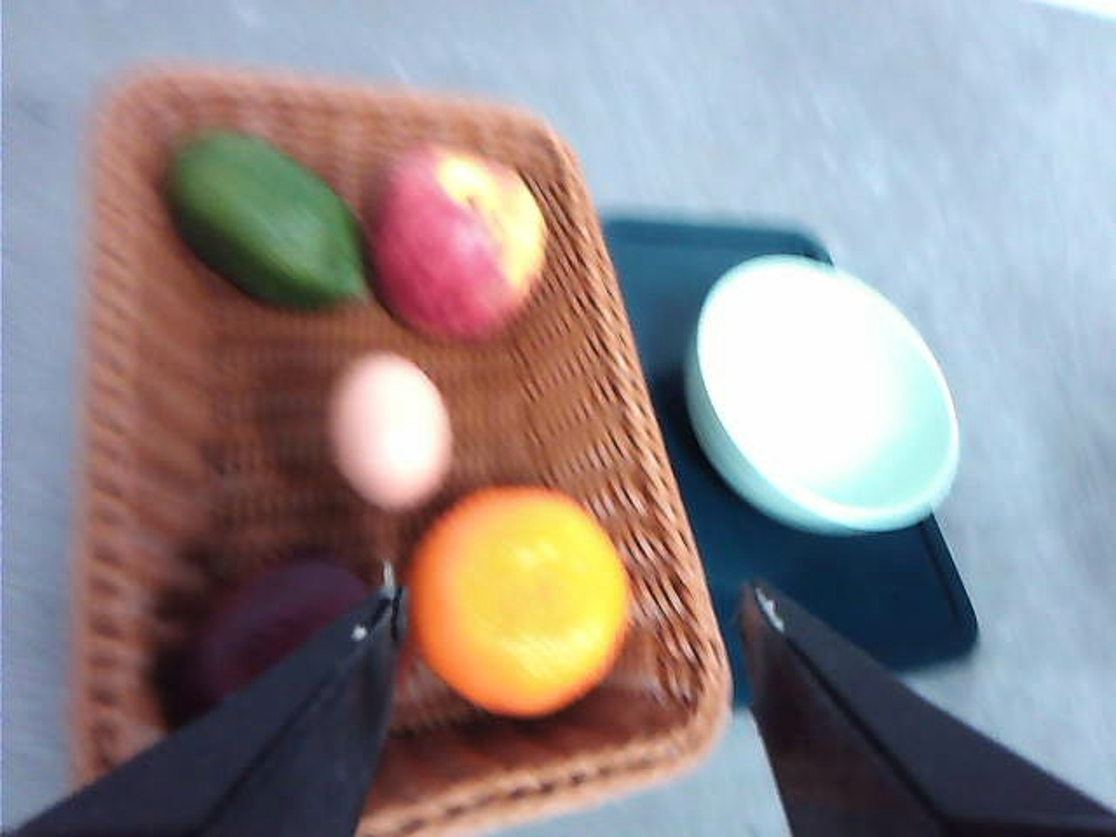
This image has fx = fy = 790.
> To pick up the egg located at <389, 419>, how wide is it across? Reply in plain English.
Best guess: 0.045 m.
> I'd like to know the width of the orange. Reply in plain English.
About 0.079 m across.
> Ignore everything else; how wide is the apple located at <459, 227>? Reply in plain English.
0.071 m or so.
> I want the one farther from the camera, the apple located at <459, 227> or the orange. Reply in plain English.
The apple is the farther one.
